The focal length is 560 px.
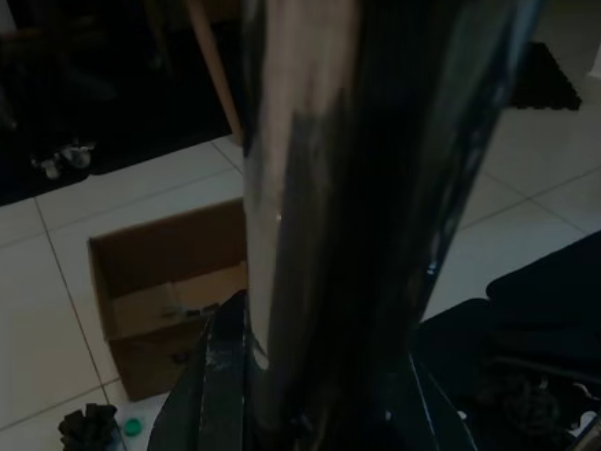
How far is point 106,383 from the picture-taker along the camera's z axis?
102.7 centimetres

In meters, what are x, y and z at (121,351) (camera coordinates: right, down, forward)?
(-0.300, 0.212, 0.902)

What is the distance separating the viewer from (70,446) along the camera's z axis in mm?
883

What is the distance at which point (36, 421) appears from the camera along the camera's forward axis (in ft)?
3.17

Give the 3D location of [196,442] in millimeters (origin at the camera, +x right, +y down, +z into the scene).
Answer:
(-12, 26, 64)

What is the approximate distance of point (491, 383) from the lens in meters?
1.00

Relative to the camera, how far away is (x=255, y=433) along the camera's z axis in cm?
6.7

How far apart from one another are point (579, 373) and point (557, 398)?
2.42 inches

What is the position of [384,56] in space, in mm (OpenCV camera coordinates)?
(7, -13, 44)

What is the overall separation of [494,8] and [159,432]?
58 millimetres

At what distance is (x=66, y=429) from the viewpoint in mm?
900

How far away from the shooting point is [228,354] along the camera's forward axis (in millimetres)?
75

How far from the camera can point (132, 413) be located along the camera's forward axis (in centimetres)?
97.6

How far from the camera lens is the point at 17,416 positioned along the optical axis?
972 millimetres

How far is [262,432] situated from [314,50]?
0.148 feet
